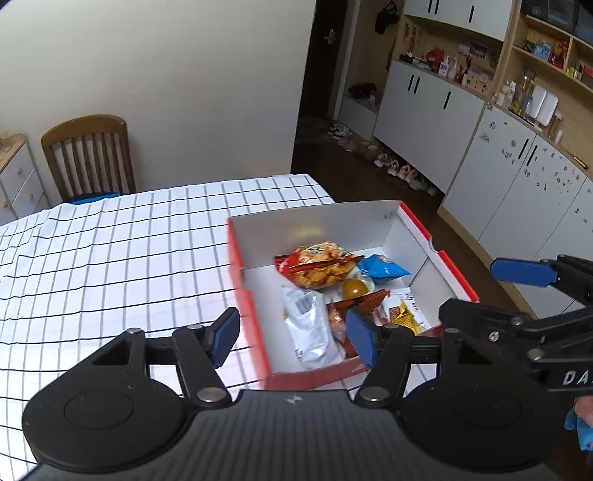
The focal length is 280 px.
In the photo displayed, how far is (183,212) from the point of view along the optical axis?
19.56 inches

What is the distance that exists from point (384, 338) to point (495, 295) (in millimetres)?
1855

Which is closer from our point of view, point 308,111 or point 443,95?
point 443,95

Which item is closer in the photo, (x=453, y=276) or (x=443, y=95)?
(x=453, y=276)

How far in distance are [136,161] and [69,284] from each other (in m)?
0.900

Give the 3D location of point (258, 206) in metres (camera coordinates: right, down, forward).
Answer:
(-0.069, -0.079, 0.535)

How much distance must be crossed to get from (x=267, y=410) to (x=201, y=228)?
45.5cm

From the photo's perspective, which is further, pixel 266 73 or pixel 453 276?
pixel 266 73

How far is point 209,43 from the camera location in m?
0.830

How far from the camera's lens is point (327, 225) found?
41.6cm

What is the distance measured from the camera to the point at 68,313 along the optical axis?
0.310 meters

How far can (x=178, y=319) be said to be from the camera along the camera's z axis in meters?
0.348

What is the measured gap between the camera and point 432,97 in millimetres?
1672

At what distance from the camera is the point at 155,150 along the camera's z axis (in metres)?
1.061

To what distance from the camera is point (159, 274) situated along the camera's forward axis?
0.394 metres

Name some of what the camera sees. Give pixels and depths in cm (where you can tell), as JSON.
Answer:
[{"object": "small blue packet", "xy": [386, 267], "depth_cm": 39.8}, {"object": "brown-red wrapper", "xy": [356, 307]}, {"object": "silver pouch", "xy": [308, 326], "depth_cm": 34.7}, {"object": "round amber jelly cup", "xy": [354, 289], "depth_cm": 38.5}, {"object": "orange chip bag", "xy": [319, 265], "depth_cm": 35.7}, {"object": "checked cloth", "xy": [122, 252], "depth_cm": 41.0}]

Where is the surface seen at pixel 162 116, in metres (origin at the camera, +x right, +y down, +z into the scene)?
(-0.543, -0.544, 0.971)

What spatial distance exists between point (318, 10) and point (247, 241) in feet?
9.420
